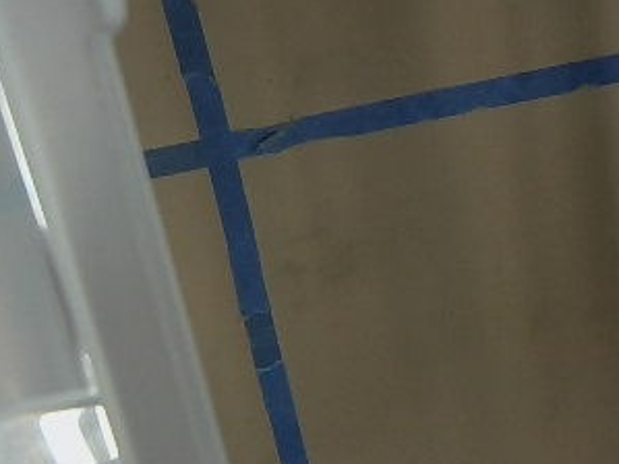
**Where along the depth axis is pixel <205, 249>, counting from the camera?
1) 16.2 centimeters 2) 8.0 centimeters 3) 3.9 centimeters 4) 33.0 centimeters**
4)

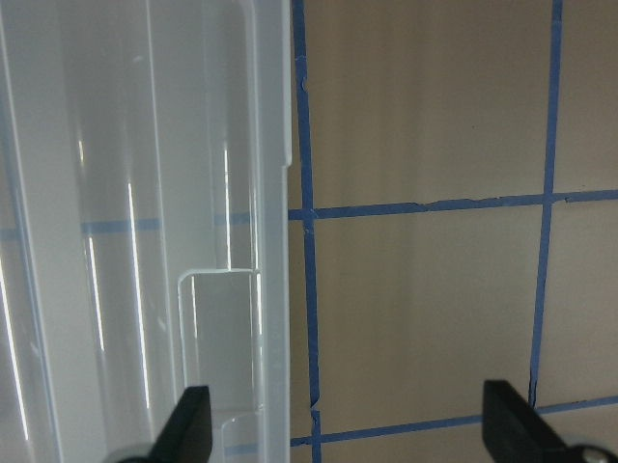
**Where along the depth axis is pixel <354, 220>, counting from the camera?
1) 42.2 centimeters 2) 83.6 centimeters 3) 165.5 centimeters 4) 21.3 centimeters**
1)

